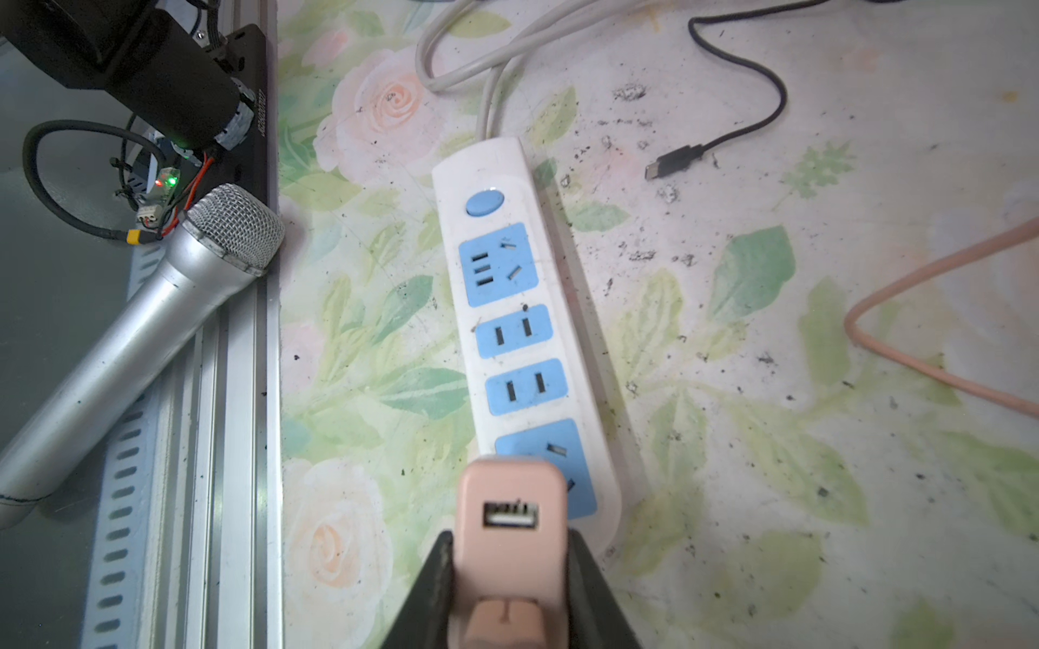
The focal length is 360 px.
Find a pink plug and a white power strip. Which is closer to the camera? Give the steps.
Pink plug: at (510, 522), depth ≈ 7.7 cm
White power strip: at (506, 282), depth ≈ 16.7 cm
Compare the depths: 7.7 < 16.7
Closer: pink plug
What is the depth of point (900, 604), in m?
0.129
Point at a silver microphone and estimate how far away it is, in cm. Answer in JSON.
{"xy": [168, 314], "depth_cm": 21.3}
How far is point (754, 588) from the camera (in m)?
0.140
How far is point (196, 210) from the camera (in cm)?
20.6
